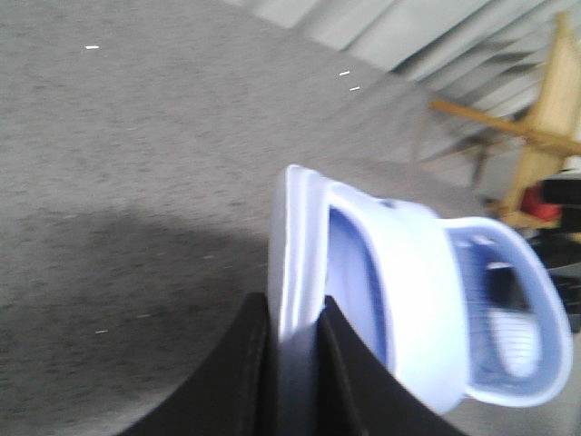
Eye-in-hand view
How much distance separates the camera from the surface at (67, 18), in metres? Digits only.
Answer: 0.326
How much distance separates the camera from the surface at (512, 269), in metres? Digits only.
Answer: 0.271
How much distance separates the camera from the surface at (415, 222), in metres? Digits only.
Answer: 0.163
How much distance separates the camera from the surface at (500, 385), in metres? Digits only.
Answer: 0.229
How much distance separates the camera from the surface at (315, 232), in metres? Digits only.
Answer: 0.115
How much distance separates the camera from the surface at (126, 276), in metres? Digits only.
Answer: 0.271
